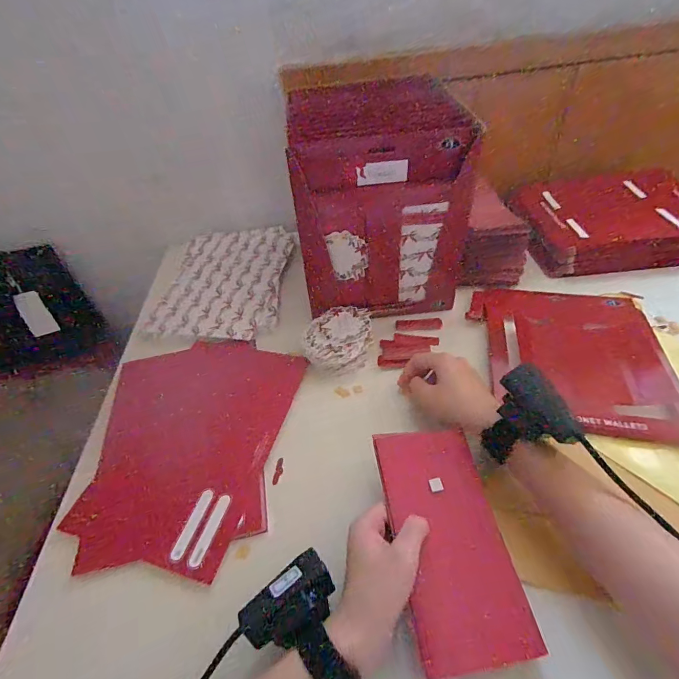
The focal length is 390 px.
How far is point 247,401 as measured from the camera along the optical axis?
46.5 cm

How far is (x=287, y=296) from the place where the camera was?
23.22 inches

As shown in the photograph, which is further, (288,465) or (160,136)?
(160,136)

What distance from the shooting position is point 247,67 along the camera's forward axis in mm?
626

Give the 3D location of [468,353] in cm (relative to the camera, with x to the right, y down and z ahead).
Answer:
(16.5, 1.7, 49.7)

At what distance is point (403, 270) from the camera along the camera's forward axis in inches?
19.71

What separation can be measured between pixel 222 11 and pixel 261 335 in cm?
48.4

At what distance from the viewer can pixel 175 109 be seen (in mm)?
634

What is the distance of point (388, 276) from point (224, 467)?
0.979ft

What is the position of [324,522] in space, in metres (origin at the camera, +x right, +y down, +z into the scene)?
(-0.014, 0.180, 0.385)

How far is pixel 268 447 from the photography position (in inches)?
16.71

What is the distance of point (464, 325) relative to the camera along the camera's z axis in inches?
21.04

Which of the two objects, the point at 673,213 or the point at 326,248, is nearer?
the point at 326,248

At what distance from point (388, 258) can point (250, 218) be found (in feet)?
1.269

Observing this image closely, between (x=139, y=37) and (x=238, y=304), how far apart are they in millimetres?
410

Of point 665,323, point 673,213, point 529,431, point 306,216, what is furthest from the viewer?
point 673,213

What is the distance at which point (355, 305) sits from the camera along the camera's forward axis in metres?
0.527

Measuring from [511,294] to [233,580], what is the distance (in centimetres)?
49.0

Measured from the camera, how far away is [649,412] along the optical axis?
395 mm

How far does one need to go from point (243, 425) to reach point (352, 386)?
135mm

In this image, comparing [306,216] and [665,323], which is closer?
[306,216]

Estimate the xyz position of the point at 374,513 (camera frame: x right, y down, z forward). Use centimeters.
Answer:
(2.9, 14.5, 32.6)

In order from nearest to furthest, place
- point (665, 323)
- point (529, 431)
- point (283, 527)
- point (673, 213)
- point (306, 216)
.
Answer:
point (529, 431)
point (283, 527)
point (306, 216)
point (665, 323)
point (673, 213)
